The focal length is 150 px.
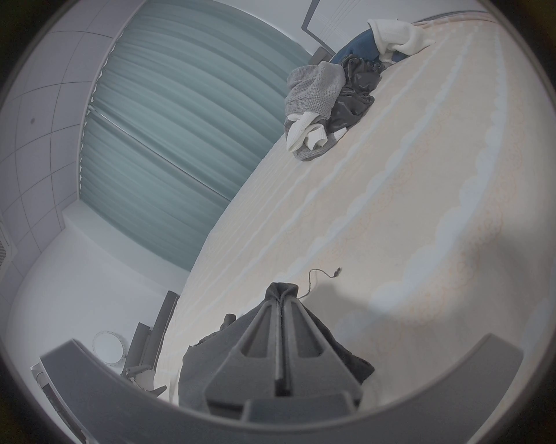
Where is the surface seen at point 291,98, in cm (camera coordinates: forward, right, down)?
(21.5, 2.4, -21.5)

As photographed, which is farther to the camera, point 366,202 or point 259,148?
point 259,148

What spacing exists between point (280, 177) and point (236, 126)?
4.085ft

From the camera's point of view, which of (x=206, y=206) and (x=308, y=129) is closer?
(x=308, y=129)

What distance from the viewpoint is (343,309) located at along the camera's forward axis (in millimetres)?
88

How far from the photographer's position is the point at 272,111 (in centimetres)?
120.0

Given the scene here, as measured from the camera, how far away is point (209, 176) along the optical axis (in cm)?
149.1

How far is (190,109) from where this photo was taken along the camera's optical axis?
3.618 ft

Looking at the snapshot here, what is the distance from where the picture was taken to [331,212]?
0.501ft

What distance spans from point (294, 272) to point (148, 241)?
8.702ft

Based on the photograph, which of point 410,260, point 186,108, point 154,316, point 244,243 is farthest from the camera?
point 154,316

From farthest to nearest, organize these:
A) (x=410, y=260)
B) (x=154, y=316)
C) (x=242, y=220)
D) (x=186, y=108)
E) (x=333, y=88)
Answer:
(x=154, y=316)
(x=186, y=108)
(x=242, y=220)
(x=333, y=88)
(x=410, y=260)

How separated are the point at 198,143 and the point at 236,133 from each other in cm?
40.2

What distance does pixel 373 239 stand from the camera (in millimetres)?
98

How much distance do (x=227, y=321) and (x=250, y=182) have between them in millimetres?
788

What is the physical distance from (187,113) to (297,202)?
1.633m

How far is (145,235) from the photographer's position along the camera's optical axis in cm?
180.5

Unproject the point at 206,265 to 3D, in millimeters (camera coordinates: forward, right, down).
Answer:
(616, -317, 191)

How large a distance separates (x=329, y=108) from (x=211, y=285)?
1.580 feet

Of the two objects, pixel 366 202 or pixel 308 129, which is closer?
pixel 366 202

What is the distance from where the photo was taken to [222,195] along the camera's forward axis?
160.7 centimetres

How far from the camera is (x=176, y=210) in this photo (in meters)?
1.666

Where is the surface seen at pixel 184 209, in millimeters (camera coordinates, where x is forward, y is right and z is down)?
(1667, -1145, -162)
